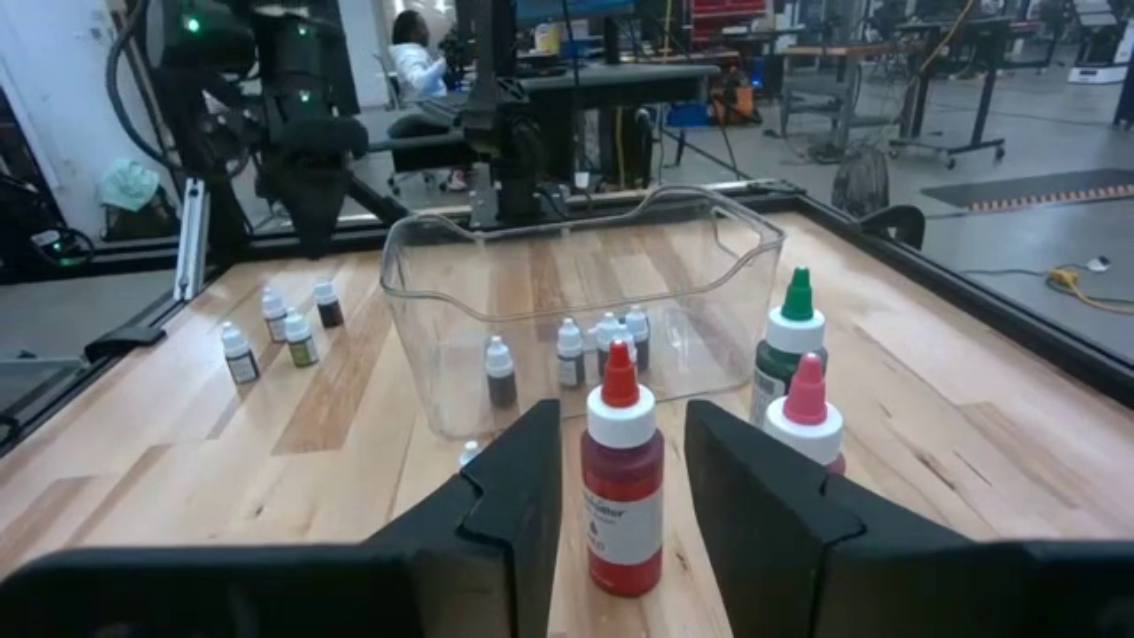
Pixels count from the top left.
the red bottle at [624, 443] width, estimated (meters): 0.031
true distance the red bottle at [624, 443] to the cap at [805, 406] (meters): 0.069
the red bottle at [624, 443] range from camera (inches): 8.7
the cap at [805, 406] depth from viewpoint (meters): 0.215
